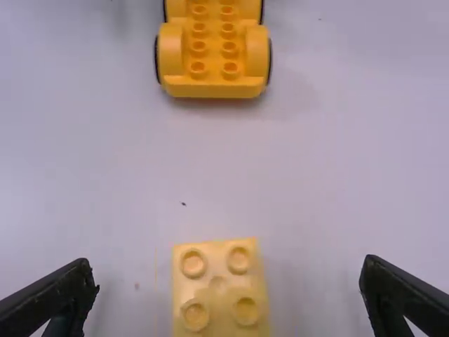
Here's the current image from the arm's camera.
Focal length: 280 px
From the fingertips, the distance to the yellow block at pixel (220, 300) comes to 1 cm.
